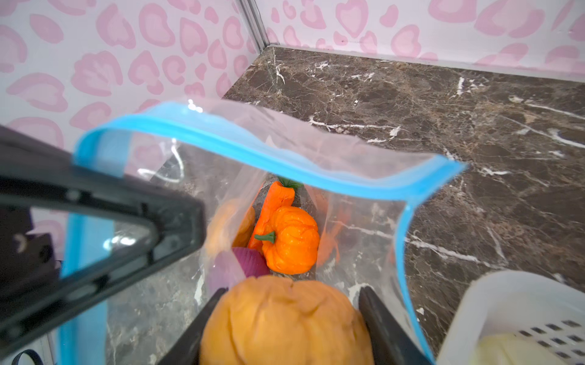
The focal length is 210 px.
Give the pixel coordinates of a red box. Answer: red box not found
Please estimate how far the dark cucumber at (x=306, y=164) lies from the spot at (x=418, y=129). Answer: not in this picture
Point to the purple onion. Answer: (x=250, y=262)
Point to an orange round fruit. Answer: (x=291, y=243)
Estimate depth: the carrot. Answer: 0.301 m
